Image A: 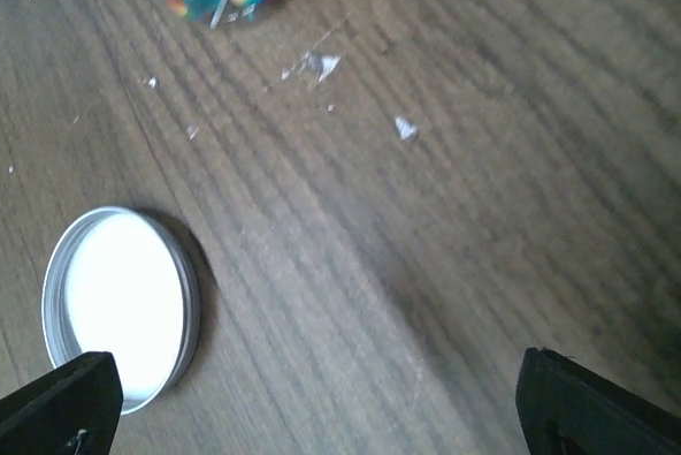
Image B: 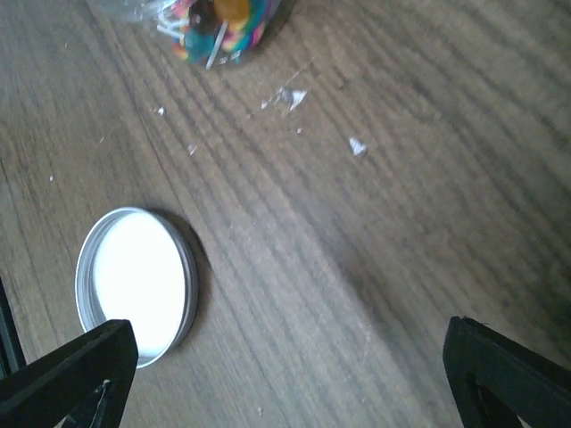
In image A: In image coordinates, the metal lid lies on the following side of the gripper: left.
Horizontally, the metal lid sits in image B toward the left.
